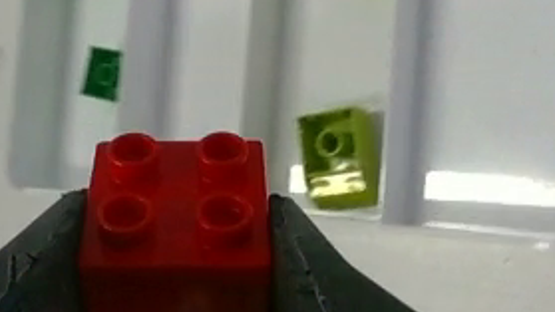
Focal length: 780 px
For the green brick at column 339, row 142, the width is 0.036 m.
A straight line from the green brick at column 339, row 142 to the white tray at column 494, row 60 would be 0.083 m long.
